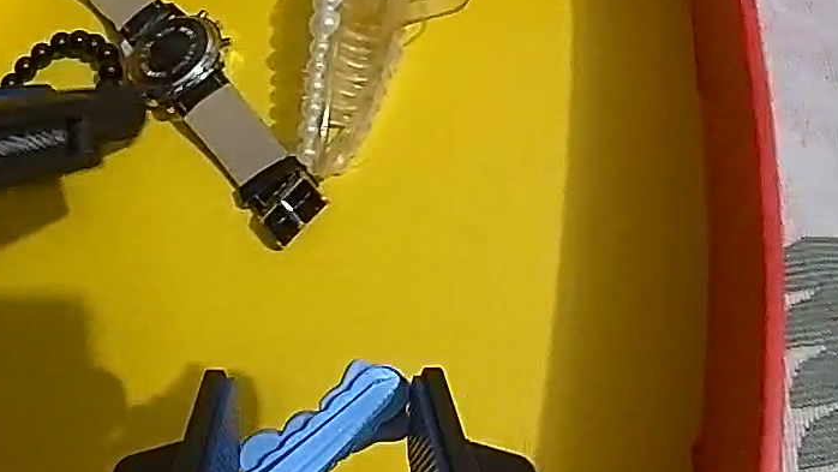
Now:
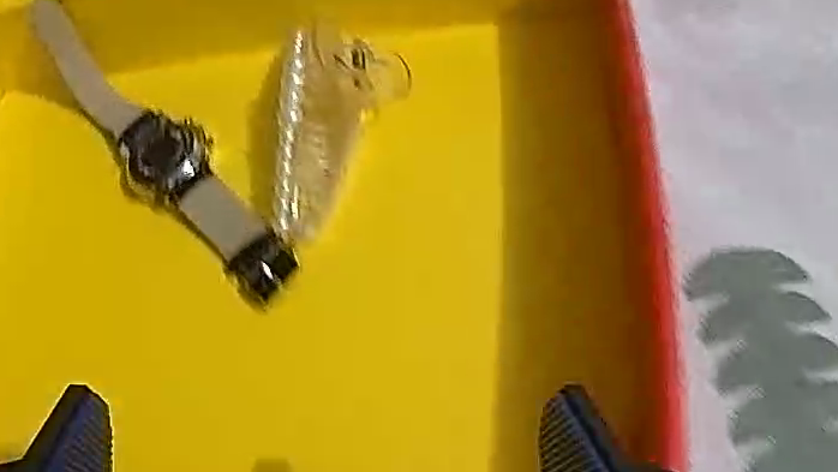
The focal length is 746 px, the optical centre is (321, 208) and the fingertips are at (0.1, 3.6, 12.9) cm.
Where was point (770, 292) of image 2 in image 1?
out of view
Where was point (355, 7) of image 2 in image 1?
out of view
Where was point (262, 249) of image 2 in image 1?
[281, 177]
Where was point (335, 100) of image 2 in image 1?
[379, 6]
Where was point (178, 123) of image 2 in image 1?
[190, 18]
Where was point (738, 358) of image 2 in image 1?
[816, 367]
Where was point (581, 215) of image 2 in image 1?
[661, 174]
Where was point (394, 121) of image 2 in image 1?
[444, 37]
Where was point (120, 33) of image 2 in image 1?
out of view
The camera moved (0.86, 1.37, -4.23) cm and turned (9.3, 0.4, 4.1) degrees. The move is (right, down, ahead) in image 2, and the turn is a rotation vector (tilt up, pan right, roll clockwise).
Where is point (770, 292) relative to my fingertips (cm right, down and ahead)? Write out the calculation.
In image 1: out of view, so can't triangulate
Depth ≈ 21.1 cm
Right of the camera ≈ 14.7 cm
Down from the camera ≈ 2.7 cm
From the fingertips = (right, down, depth) - fingertips = (14.7, 2.7, 21.1) - (0.1, 3.6, 12.9) = (14.6, -0.9, 8.2) cm
Between the fingers? no
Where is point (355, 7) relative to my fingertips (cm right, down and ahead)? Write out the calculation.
In image 1: out of view, so can't triangulate
Depth ≈ 31.5 cm
Right of the camera ≈ 1.5 cm
Down from the camera ≈ -8.7 cm
From the fingertips = (right, down, depth) - fingertips = (1.5, -8.7, 31.5) - (0.1, 3.6, 12.9) = (1.4, -12.3, 18.6) cm
Between the fingers? no
